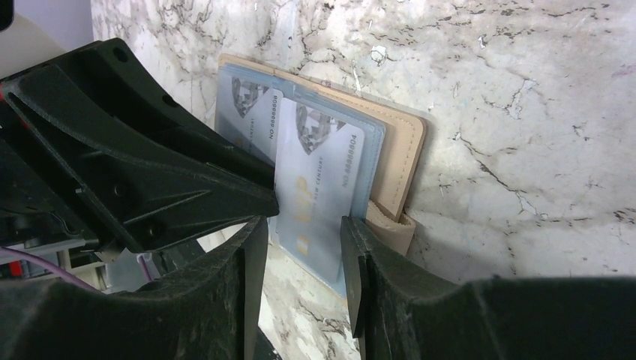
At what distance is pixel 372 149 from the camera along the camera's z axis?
0.436 feet

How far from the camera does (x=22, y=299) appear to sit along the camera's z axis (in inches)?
1.27

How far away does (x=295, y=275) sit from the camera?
206 millimetres

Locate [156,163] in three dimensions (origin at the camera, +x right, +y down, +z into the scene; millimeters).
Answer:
(-78, -9, 154)

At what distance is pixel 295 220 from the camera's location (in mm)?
177

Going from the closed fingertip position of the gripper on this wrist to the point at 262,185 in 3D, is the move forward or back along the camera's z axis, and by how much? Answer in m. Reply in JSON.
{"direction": "forward", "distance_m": 0.037}

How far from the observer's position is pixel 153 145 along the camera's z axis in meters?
0.157

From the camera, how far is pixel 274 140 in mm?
182

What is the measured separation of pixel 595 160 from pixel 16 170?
0.732ft

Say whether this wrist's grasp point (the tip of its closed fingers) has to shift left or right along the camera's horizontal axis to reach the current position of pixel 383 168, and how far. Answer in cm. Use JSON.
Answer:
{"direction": "right", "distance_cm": 3.4}

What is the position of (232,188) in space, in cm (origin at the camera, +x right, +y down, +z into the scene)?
(-4.4, 0.3, 16.5)

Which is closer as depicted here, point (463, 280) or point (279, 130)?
point (463, 280)

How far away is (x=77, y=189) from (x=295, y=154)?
4.26 inches

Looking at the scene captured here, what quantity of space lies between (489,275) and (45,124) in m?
0.189

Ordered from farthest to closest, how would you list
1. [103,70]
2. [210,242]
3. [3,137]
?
[210,242], [103,70], [3,137]

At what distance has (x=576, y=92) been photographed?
0.091 m

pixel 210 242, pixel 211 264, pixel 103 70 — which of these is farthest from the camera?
pixel 210 242

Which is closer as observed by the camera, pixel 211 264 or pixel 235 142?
pixel 211 264

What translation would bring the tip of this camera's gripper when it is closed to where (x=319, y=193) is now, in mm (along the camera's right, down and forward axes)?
(7, -13, 9)

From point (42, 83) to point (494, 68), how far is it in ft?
0.572

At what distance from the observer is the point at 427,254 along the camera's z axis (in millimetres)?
134

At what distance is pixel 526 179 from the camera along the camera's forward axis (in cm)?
10.3

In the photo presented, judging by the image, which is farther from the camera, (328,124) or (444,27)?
(328,124)

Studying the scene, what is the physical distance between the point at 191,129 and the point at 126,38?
0.310 metres

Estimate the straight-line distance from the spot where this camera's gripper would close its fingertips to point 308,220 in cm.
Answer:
2.1

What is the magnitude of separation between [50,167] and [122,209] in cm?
3.6

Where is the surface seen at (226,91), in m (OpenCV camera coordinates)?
(-0.060, -0.058, 0.205)
